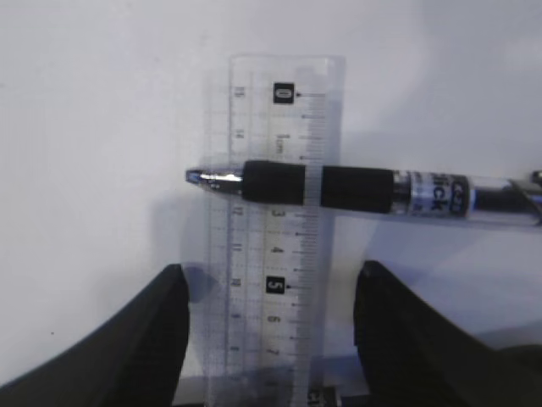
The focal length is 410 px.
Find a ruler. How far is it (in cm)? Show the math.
Position in the image: (268, 114)
Edge pixels: (209, 226), (318, 236)
Span in pixels = sqrt((318 - 209)**2 + (236 - 226)**2) = 109 px
Actual span ~ 3.2 cm
Depth = focal length * actual span / span in pixels = 410 * 3.2 / 109 = 12.0 cm
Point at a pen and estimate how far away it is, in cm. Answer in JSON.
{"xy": [366, 190], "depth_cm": 10.5}
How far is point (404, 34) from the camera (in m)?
0.106
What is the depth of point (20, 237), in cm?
12.7
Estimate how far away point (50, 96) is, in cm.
11.7
